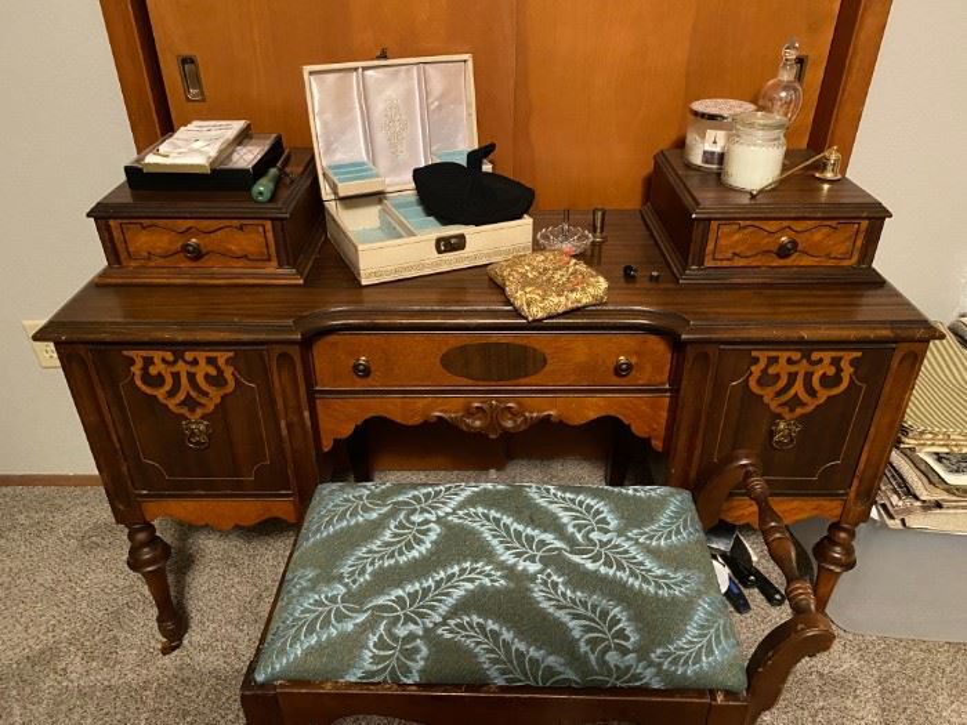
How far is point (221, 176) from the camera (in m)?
1.238
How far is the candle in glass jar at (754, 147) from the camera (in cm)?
123.7
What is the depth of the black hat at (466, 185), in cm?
127.0
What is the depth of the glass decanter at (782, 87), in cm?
135.5
